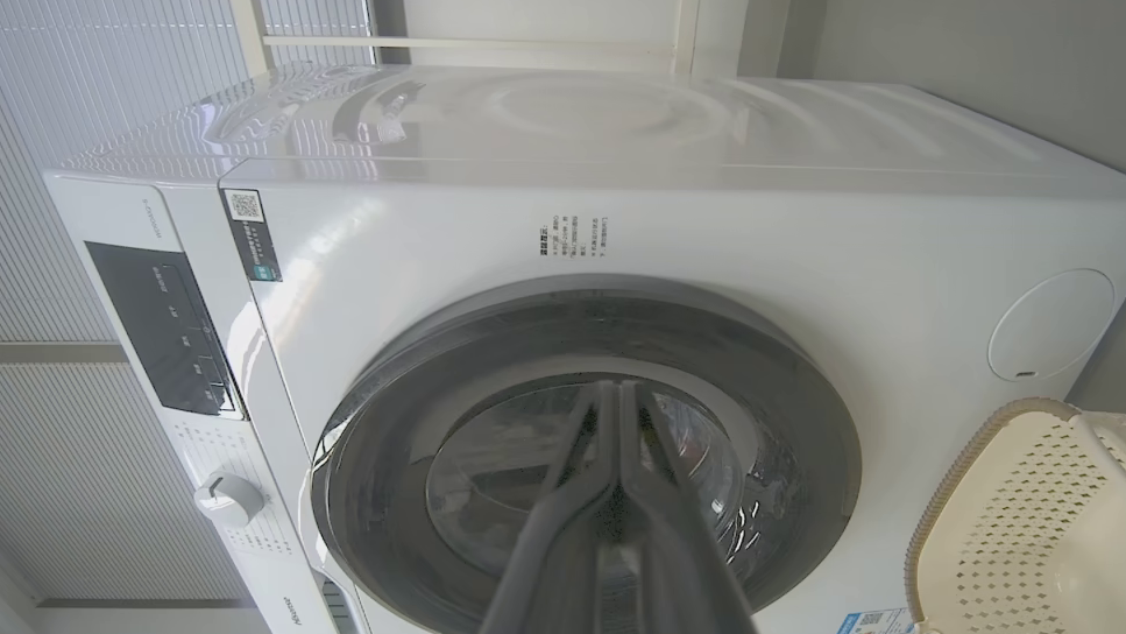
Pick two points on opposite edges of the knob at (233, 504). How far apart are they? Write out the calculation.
Real span ~ 5.4 cm
Edge pixels: (208, 479), (250, 521)
Span in the image = sqrt((250 - 208)**2 + (521 - 479)**2) = 59 px
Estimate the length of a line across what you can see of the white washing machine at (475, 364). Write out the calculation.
Real span ~ 78.9 cm
Edge pixels: (133, 364), (1082, 364)
Span in the image = 1082 - 133 = 949 px
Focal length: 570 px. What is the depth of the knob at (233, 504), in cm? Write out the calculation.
Distance from the camera = focal length * real span / span in the image = 570 * 5.4 / 59 = 52.2 cm
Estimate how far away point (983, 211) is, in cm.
40.6
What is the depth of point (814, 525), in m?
0.53
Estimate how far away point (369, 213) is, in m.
0.38
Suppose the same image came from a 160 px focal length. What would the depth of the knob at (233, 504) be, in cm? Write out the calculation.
Distance from the camera = focal length * real span / span in the image = 160 * 5.4 / 59 = 14.6 cm
